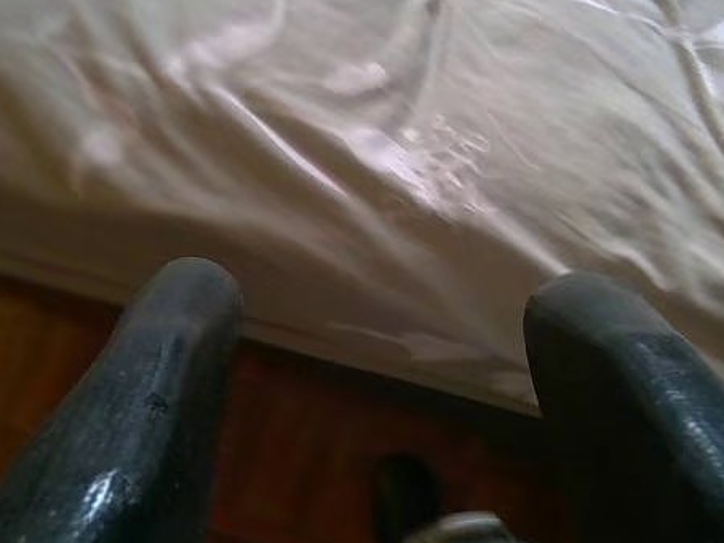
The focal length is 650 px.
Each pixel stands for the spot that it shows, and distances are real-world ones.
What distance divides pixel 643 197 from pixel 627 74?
0.213 feet

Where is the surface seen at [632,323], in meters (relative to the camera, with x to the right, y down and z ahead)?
(0.032, 0.006, 0.079)

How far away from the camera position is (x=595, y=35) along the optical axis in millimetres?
328

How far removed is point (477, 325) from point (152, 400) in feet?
0.952

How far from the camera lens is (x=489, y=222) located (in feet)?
1.002

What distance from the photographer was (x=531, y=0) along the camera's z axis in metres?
0.329

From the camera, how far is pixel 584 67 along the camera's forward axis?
1.053 ft

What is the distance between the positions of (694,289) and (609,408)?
27.0 cm

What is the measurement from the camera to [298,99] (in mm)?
298

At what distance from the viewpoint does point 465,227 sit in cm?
30.6

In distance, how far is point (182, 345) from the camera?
0.071 metres

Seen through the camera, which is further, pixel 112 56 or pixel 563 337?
pixel 112 56

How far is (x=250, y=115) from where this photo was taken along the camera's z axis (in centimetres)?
29.8

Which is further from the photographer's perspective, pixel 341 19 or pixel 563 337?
pixel 341 19

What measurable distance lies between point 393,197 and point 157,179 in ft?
0.372

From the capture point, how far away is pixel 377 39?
1.010 ft

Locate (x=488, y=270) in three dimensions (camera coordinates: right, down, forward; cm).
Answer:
(6.0, 0.0, 31.5)

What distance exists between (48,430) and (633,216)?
0.294 m

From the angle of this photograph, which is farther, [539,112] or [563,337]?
[539,112]

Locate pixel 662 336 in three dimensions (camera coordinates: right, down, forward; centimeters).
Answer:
(3.5, 0.8, 7.6)

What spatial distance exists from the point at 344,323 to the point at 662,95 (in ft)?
0.670
